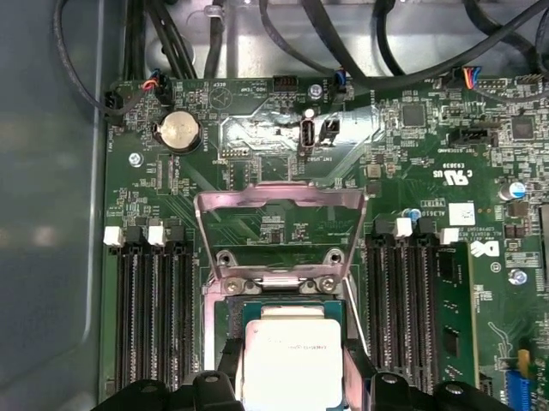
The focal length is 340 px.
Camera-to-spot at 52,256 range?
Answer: 13.9 centimetres.
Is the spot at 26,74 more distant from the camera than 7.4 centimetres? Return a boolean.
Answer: True
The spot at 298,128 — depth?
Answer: 18.0 centimetres.
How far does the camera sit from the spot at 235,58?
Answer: 19.9 centimetres.
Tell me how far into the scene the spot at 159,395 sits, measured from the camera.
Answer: 9.5 centimetres.
